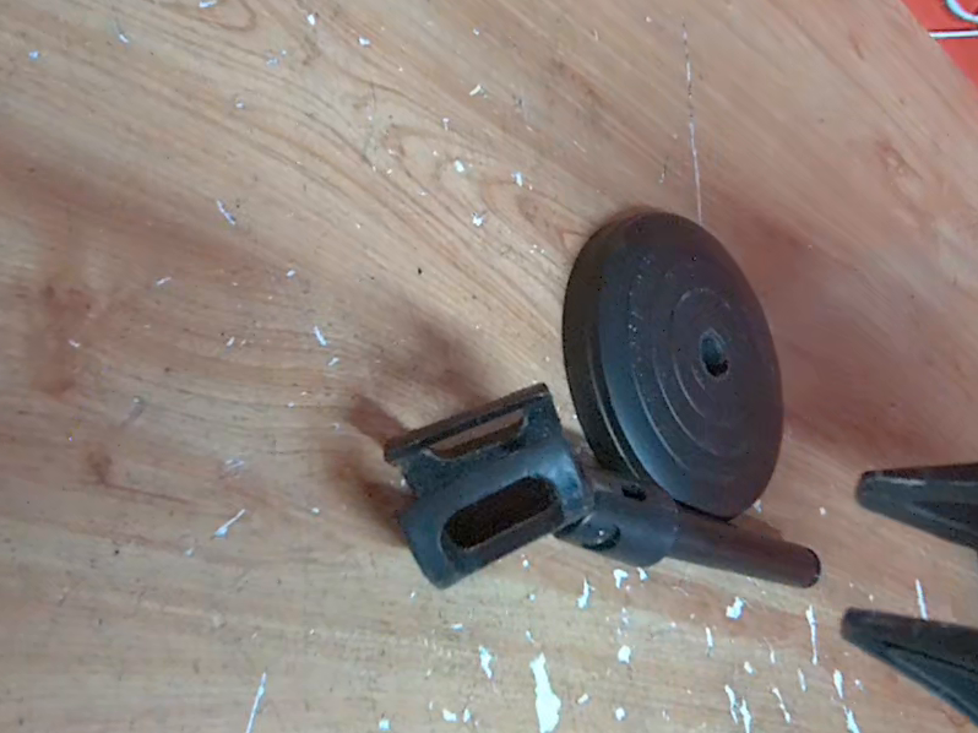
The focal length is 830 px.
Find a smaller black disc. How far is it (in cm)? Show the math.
Pixel: (668, 335)
Edges: (643, 211), (697, 509)
Apparent span = sqrt((697 - 643)**2 + (509 - 211)**2) = 303 px
Actual span ~ 10.5 cm
Depth = focal length * actual span / apparent span = 830 * 10.5 / 303 = 28.8 cm
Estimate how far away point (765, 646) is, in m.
0.32
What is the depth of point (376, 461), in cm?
22.9
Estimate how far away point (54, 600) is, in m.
0.17
